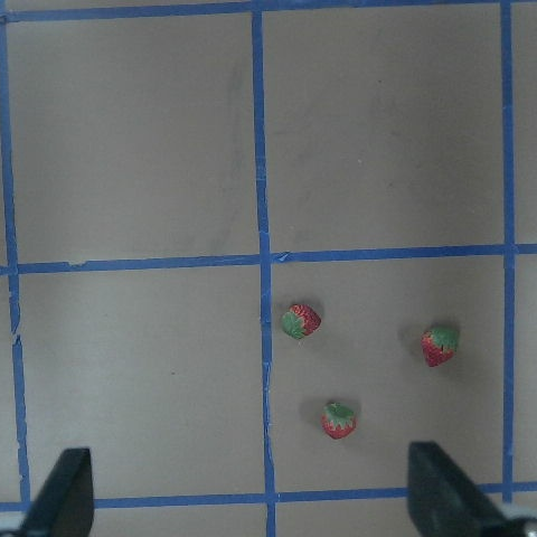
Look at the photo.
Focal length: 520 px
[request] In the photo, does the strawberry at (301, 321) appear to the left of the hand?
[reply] no
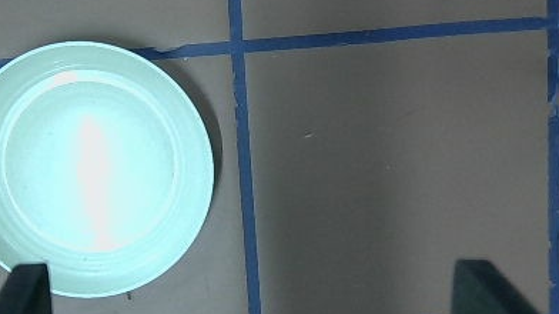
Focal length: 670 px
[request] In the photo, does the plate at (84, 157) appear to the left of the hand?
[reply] yes
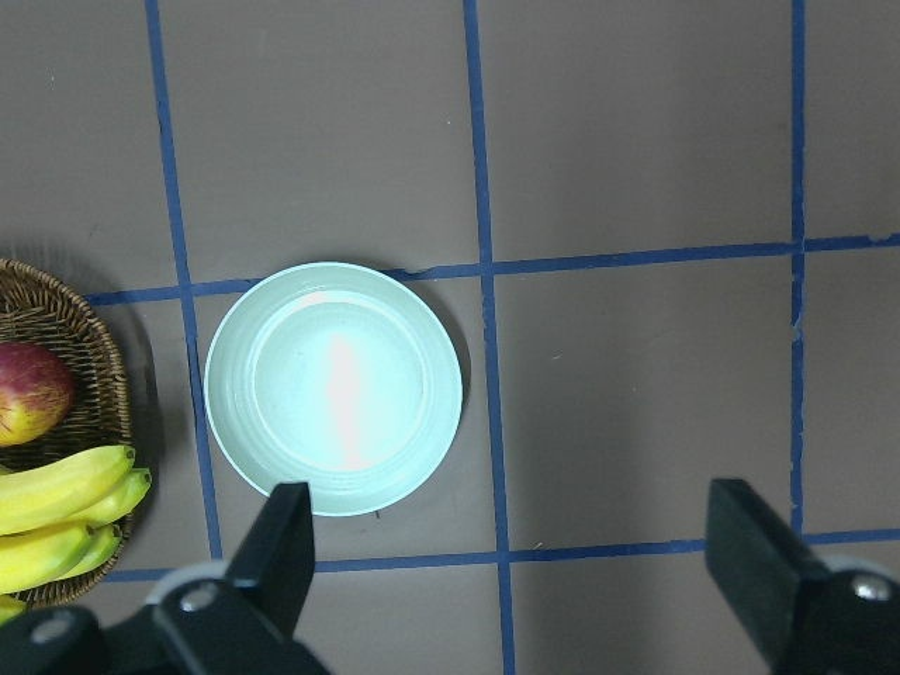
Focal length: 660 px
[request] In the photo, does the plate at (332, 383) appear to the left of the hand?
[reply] yes
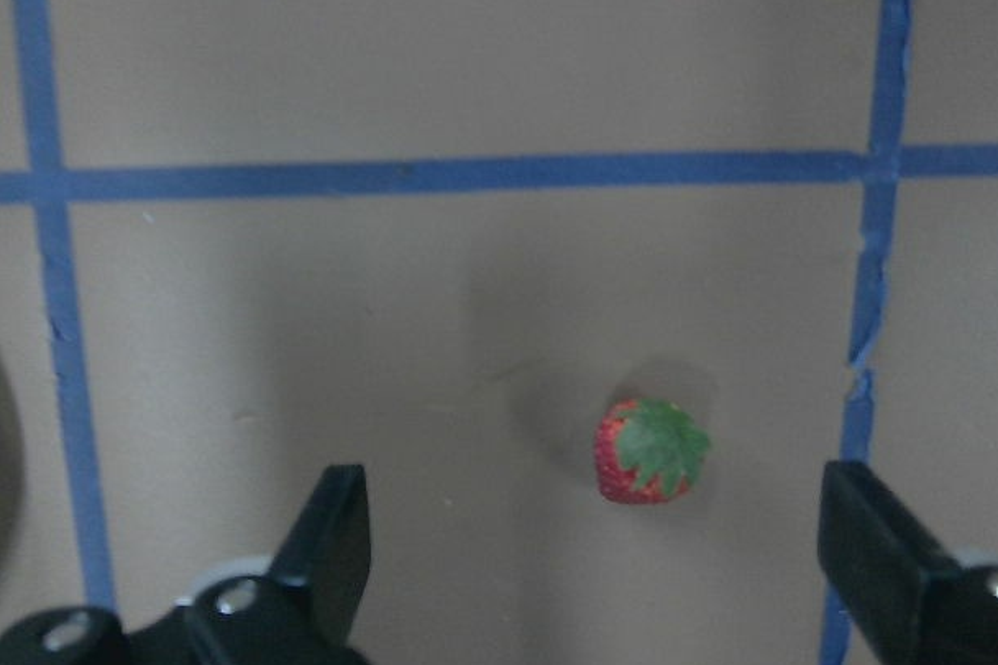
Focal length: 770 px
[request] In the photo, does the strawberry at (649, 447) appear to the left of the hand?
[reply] no
